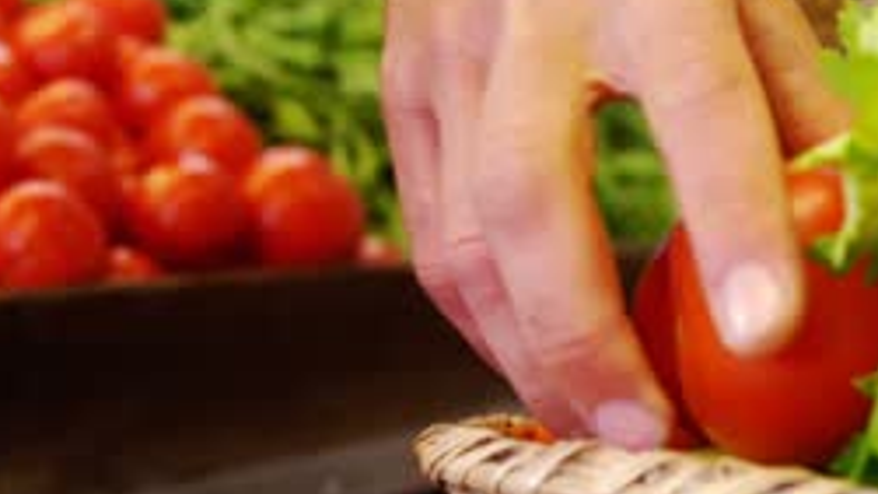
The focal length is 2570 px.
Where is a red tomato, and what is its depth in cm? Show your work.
Pixel: (816, 355)
Opposite edges: (725, 450), (841, 183)
Span in the image = √((841 - 725)² + (450 - 183)²) = 291 px
Real span ≈ 6.8 cm
Distance from the camera = focal length · real span / span in the image = 2570 · 6.8 / 291 = 60.1 cm
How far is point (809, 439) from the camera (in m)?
0.61
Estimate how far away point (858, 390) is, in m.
0.60
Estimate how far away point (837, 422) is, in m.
0.61
